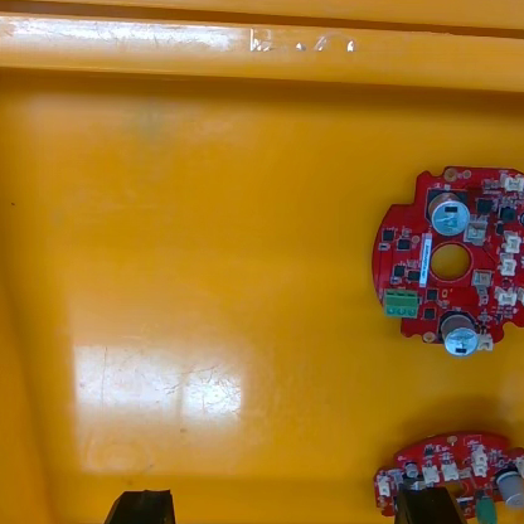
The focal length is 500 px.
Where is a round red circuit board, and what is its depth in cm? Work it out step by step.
Position in the image: (515, 256)
Endpoints: (467, 317), (475, 167)
Size in the image = √((475 − 467)² + (317 − 167)²) = 150 px
True size ≈ 7.4 cm
Depth = focal length × true size / size in the image = 500 × 7.4 / 150 = 24.7 cm
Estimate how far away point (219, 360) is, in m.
0.267
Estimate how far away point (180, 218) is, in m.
0.234
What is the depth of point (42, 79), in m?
0.207
